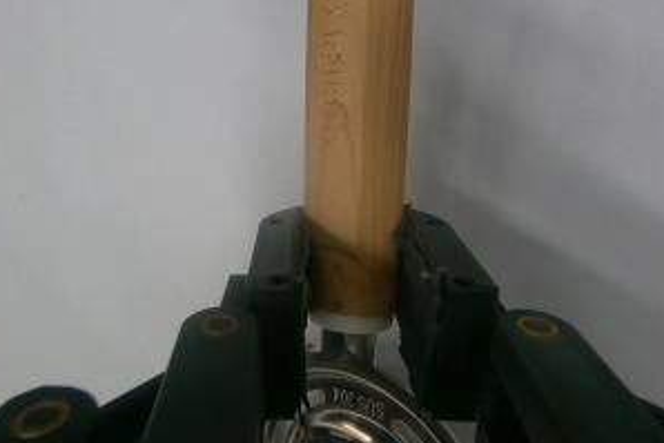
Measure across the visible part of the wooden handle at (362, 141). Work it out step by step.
Physical size ~ 1.8 cm
Edge pixels: (308, 140), (404, 143)
Size in the image = sqrt((404 - 308)**2 + (143 - 140)**2) = 96 px
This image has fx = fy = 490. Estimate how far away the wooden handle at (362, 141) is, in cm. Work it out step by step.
Distance from the camera = focal length * physical size / size in the image = 490 * 1.8 / 96 = 9.2 cm
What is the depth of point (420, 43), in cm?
14.8
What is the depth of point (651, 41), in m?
0.130
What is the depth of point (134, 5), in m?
0.180
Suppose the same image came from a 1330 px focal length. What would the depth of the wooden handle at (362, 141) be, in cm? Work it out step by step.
Distance from the camera = focal length * physical size / size in the image = 1330 * 1.8 / 96 = 24.9 cm
